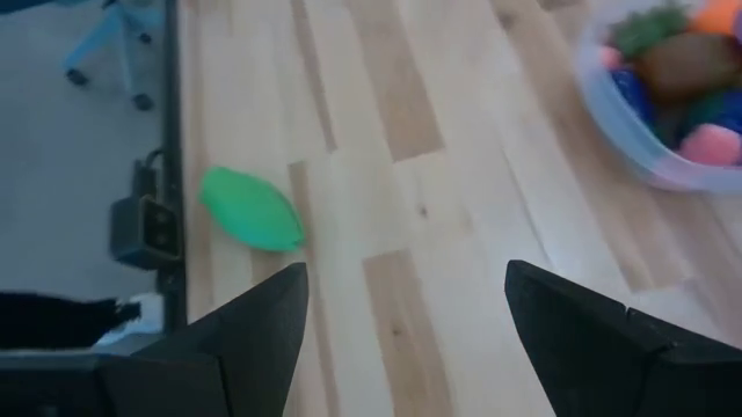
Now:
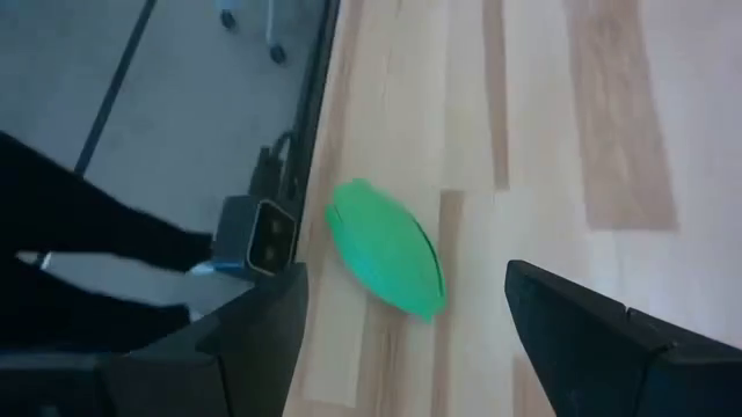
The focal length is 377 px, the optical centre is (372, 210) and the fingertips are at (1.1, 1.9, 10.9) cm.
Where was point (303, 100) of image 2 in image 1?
[165, 122]
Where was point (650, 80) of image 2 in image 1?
[413, 57]
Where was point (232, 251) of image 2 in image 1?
[126, 240]
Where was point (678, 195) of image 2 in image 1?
[442, 126]
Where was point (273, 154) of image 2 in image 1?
[145, 165]
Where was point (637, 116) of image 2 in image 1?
[409, 81]
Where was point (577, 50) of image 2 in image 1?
[366, 47]
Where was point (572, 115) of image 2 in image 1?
[370, 90]
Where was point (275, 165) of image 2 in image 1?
[149, 172]
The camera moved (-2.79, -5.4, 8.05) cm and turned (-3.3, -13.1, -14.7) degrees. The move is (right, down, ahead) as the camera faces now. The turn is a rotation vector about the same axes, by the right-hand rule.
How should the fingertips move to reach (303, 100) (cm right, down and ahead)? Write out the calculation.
Same point in image 1: (165, 122)
Lens distortion: small
With the camera's turn undone = (165, 122) rotated by (3.3, 13.1, 14.7) degrees = (292, 71)
Shift in y = 71 - 100 = -29 px
Pixels from centre = 71 - 210 = -139 px
Depth = (focal length · move down - pixels from centre · move ahead) / shift = (377 · (-5.4) - (-139) · 8.05) / (-29) = (-2035.8 - (-1118.95)) / (-29) = -916.85 / (-29) = 31.6 cm
Right of the camera ≈ -5.8 cm
Down from the camera ≈ -9.4 cm
From the fingertips = (right, down, depth) - fingertips = (-5.8, -9.4, 31.6) - (1.1, 1.9, 10.9) = (-6.9, -11.3, 20.7) cm
Between the fingers? no
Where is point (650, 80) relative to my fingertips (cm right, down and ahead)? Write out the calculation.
Same point in image 1: (413, 57)
Lens distortion: small
With the camera's turn undone = (413, 57) rotated by (3.3, 13.1, 14.7) degrees = (551, 49)
Shift in x = 551 - 650 = -99 px
Pixels from centre = 551 - 372 = 179 px
Depth = (focal length · move right - pixels from centre · move ahead) / shift = (377 · (-2.79) - 179 · 8.05) / (-99) = (-1051.83 - 1440.95) / (-99) = -2492.78 / (-99) = 25.2 cm
Right of the camera ≈ 18.9 cm
Down from the camera ≈ -8.8 cm
From the fingertips = (right, down, depth) - fingertips = (18.9, -8.8, 25.2) - (1.1, 1.9, 10.9) = (17.8, -10.7, 14.3) cm
Between the fingers? no
